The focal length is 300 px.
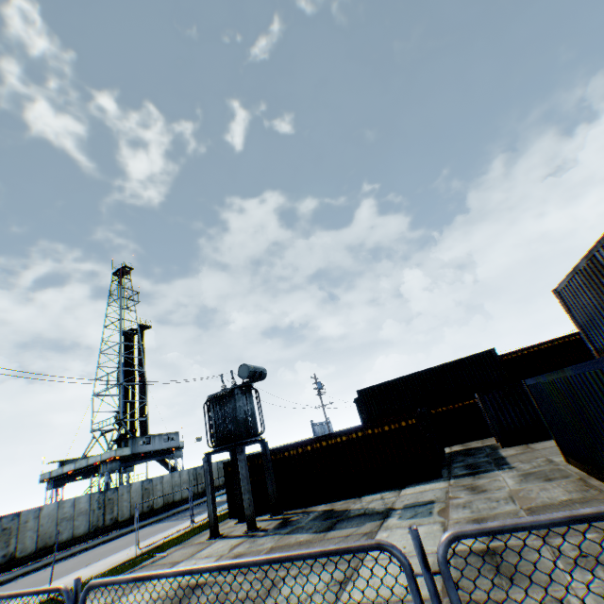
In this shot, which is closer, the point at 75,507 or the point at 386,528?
the point at 386,528

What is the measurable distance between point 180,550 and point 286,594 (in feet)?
30.4

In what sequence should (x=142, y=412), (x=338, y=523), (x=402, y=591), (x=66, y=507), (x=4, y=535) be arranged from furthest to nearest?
(x=142, y=412) > (x=66, y=507) > (x=4, y=535) > (x=338, y=523) > (x=402, y=591)

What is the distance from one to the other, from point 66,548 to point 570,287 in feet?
117

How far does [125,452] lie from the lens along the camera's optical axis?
33.2 meters

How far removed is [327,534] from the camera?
10.1m

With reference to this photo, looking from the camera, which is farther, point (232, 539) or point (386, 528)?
point (232, 539)

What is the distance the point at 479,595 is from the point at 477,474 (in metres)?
9.15

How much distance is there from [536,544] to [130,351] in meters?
52.7

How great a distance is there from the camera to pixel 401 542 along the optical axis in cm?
795

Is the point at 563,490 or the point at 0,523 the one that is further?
the point at 0,523

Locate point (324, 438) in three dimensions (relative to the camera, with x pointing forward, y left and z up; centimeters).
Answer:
(1659, -122, -749)

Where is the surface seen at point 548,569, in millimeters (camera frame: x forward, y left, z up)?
(5203, -4252, -4610)

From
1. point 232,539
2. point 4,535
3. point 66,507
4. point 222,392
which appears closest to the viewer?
point 232,539

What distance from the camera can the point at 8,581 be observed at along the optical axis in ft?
58.4

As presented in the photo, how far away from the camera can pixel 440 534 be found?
777 centimetres

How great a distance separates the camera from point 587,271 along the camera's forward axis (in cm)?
961

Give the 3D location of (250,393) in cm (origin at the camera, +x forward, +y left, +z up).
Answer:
(1667, 284, -503)

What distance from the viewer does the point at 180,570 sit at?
282 cm

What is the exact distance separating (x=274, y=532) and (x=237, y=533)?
2.60 metres

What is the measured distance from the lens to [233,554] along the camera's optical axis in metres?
10.8

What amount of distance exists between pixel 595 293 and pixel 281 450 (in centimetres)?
1583

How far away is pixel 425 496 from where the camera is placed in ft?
37.6
